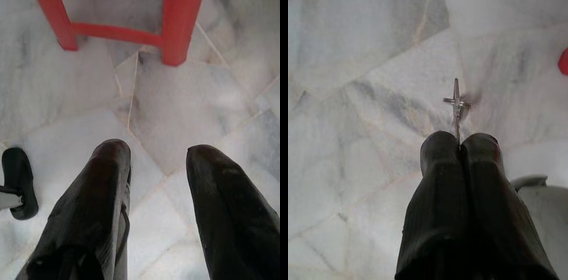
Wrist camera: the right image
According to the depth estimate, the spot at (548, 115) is 60.3 cm from the camera.
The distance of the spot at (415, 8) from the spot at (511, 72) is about 33.7 cm.
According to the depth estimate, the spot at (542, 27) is 61.9 cm from the camera.
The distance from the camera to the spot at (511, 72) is 62.5 cm.
